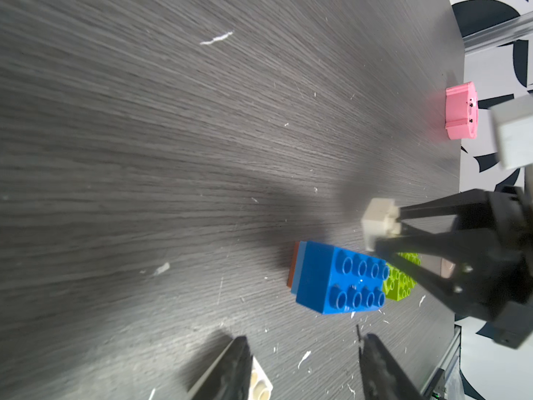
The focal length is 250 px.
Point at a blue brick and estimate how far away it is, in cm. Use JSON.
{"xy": [340, 278], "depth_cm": 15.1}
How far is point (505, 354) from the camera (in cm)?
60.8
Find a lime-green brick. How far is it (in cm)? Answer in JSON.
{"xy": [398, 284], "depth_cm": 28.4}
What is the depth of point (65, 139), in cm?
9.0
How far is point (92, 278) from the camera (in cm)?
9.6
